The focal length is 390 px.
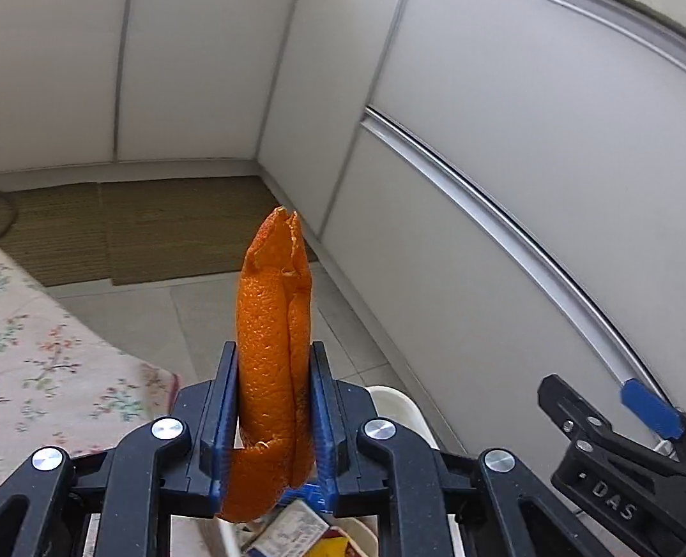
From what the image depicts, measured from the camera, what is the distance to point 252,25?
30.61 inches

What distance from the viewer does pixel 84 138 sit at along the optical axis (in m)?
0.745

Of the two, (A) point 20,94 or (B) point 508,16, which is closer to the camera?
(B) point 508,16

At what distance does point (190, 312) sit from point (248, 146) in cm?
53.6

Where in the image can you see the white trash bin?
(398, 410)

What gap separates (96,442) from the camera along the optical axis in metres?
0.254

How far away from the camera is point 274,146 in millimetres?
965

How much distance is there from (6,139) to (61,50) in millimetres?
252

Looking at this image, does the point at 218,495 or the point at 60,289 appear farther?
the point at 60,289

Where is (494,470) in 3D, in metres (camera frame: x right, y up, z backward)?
(0.032, -0.038, -0.069)

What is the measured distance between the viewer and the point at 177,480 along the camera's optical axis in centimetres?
6.3

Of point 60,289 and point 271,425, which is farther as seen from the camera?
point 60,289

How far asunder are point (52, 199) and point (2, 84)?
332 millimetres

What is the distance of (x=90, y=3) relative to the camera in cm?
53.7

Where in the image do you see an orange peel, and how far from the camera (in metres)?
(274, 353), 0.104 metres

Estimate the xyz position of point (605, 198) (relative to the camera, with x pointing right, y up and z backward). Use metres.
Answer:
(0.303, 0.084, -0.370)

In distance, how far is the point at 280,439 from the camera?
0.096m

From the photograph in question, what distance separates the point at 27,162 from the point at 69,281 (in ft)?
1.178

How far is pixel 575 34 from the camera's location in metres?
0.345
